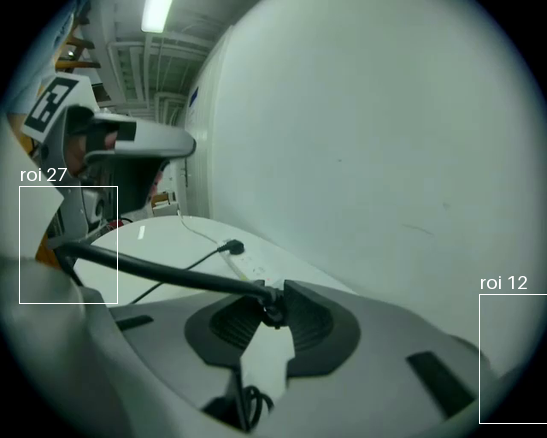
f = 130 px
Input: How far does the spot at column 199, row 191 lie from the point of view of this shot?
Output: 33.8in.
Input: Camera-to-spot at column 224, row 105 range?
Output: 18.0in.
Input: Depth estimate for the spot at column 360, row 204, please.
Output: 7.7in.
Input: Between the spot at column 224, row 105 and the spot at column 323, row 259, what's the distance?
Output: 28.1in.
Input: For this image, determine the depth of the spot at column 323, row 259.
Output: 10.5in.
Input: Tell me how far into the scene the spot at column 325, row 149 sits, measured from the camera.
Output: 8.7in.
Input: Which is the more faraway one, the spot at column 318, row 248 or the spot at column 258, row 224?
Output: The spot at column 258, row 224.
